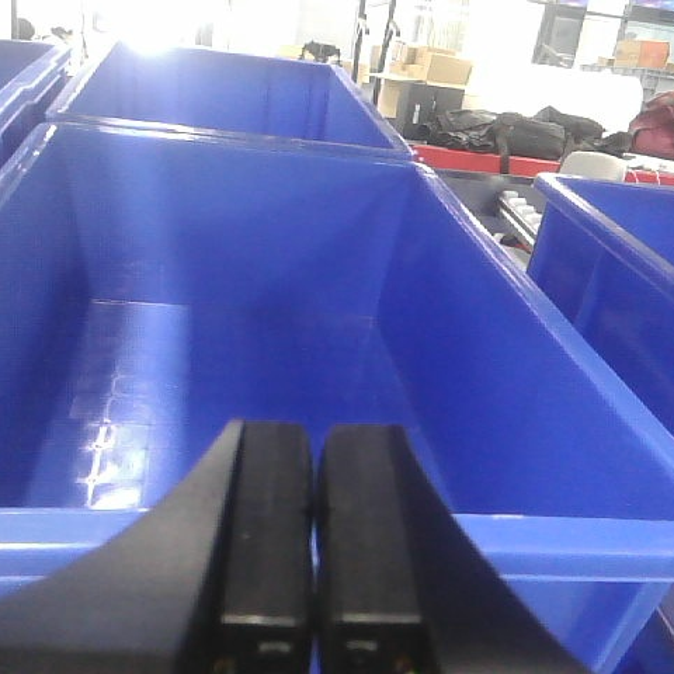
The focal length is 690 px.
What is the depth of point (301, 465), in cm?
10.4
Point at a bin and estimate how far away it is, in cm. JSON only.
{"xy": [299, 104], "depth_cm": 104.2}
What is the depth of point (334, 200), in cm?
65.2
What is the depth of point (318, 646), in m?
0.076
